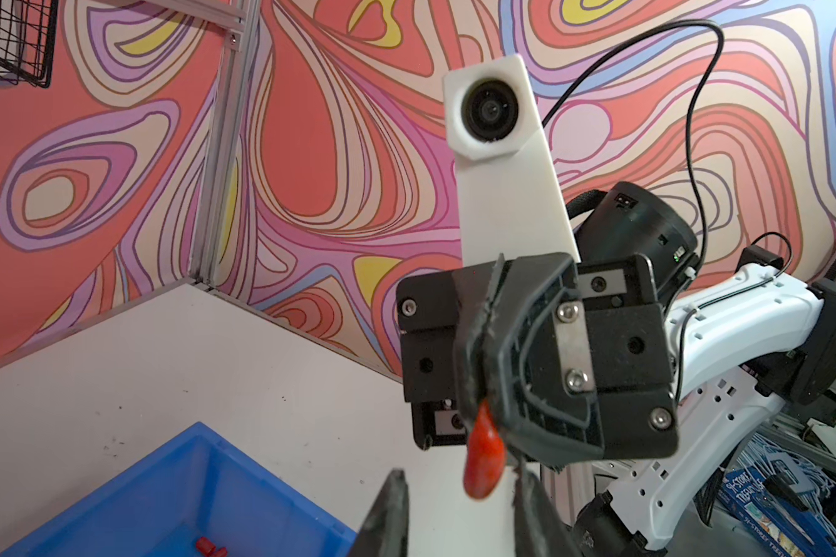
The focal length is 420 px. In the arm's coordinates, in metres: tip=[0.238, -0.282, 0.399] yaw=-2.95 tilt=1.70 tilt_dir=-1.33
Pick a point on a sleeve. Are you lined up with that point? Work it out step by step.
Sleeve: pixel (484, 458)
Where the gripper would land if it went straight down: (458, 492)
Gap right in the picture ≈ 0.001 m
Gap up in the picture ≈ -0.003 m
Picture right, in the arm's axes = (cos(yaw), sin(yaw)) = (cos(-2.95), sin(-2.95)) = (-0.982, -0.190)
Picture up, in the arm's axes = (-sin(yaw), cos(yaw)) = (0.190, -0.982)
Move = gap right · picture right + gap up · picture up = 0.001 · (-0.982, -0.190) + (-0.003) · (0.190, -0.982) = (-0.002, 0.003) m
New position = tip + move = (0.238, -0.282) + (-0.002, 0.003) = (0.236, -0.279) m
Length of the move = √((-0.002)² + 0.003²) = 0.004 m
Lined up (within 0.02 m)? 0.004 < 0.02, so yes
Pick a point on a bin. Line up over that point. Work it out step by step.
Bin: pixel (146, 472)
Where the gripper would land if it went straight down: (458, 492)
Gap right in the picture ≈ -0.180 m
Gap up in the picture ≈ 0.211 m
Picture right, in the arm's axes = (cos(yaw), sin(yaw)) = (cos(-2.95), sin(-2.95)) = (-0.982, -0.190)
Picture up, in the arm's axes = (-sin(yaw), cos(yaw)) = (0.190, -0.982)
Move = gap right · picture right + gap up · picture up = -0.180 · (-0.982, -0.190) + 0.211 · (0.190, -0.982) = (0.217, -0.173) m
New position = tip + move = (0.238, -0.282) + (0.217, -0.173) = (0.455, -0.455) m
Length of the move = √(0.217² + (-0.173)²) = 0.278 m
Lined up already (within 0.02 m)? 0.278 ≥ 0.02, so no
